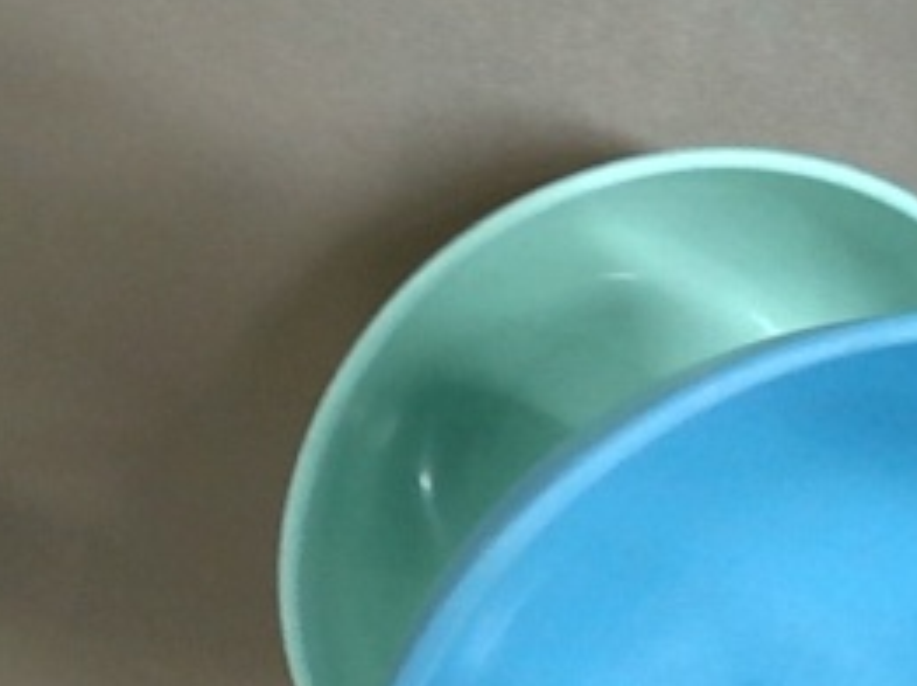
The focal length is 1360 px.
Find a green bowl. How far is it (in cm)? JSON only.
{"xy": [628, 271], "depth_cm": 23.9}
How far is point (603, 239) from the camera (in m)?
0.232
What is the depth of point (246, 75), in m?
0.240
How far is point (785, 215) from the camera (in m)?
0.219
